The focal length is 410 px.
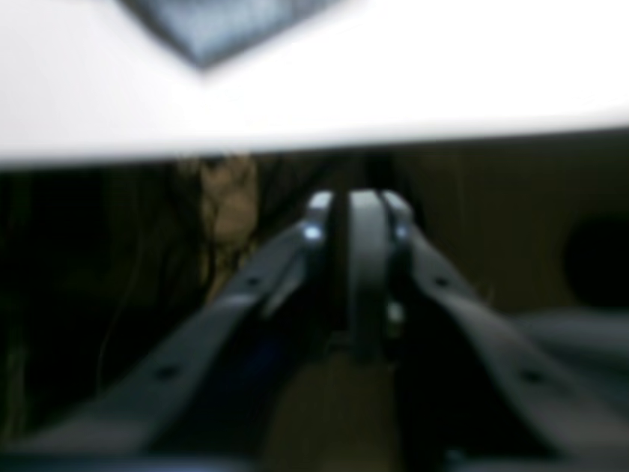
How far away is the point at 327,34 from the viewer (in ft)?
0.64

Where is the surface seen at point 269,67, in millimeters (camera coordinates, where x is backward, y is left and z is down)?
(-194, 20, -79)

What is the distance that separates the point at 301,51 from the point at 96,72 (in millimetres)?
95

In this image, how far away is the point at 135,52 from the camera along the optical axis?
197mm

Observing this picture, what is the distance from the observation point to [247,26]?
0.636 ft

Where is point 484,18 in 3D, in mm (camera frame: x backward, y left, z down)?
(-190, -81, -104)

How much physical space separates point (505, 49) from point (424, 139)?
0.06 meters

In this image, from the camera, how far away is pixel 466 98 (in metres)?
0.18

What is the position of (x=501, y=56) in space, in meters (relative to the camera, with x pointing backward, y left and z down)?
(-0.186, -0.088, -0.084)

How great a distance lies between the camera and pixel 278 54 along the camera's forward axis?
19.5 centimetres

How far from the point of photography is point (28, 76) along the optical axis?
0.20 metres

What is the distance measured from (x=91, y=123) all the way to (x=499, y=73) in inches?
7.42

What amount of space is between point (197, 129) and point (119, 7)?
0.07 m

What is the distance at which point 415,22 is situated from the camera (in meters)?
0.19

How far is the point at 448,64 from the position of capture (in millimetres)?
188

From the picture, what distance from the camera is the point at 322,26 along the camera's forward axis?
0.20 m

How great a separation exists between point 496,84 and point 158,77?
156 millimetres
